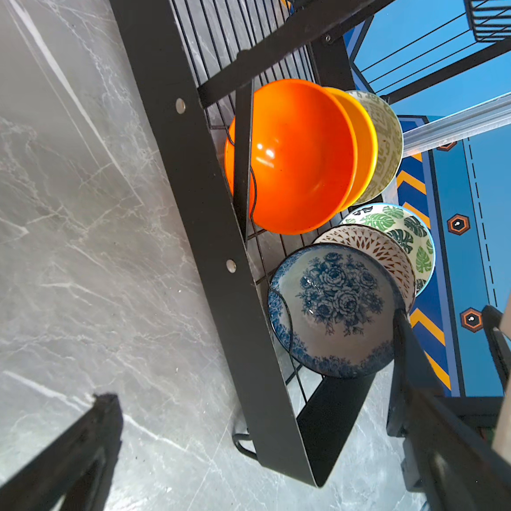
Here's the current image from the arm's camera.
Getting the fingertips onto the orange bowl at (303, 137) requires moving 29 mm right, 49 mm up and 199 mm forward.
